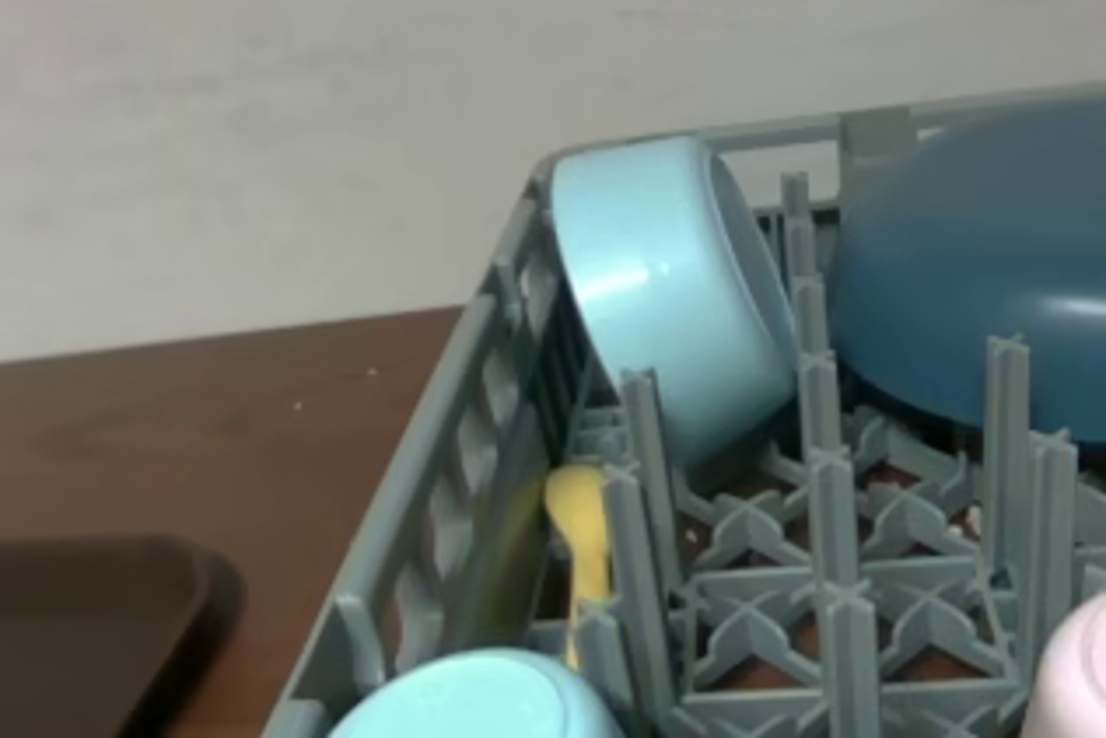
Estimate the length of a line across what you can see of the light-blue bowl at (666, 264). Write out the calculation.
Actual size ≈ 10.7 cm
Edge pixels: (616, 148), (738, 434)
Size in pixels = sqrt((738 - 616)^2 + (434 - 148)^2) = 311 px
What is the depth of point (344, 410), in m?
0.542
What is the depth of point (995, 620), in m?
0.331
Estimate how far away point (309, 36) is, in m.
0.558
